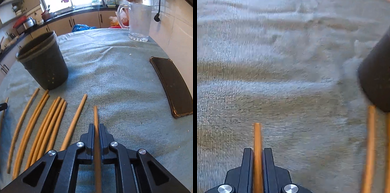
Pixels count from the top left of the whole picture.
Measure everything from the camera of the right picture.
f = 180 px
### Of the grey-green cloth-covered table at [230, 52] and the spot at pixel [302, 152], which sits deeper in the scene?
grey-green cloth-covered table at [230, 52]

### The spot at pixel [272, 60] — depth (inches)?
7.4

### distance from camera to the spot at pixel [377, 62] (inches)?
7.0

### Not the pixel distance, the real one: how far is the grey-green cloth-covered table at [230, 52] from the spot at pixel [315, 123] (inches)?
4.5

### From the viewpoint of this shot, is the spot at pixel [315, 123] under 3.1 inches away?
No.

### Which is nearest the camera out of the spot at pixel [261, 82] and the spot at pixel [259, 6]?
spot at pixel [261, 82]

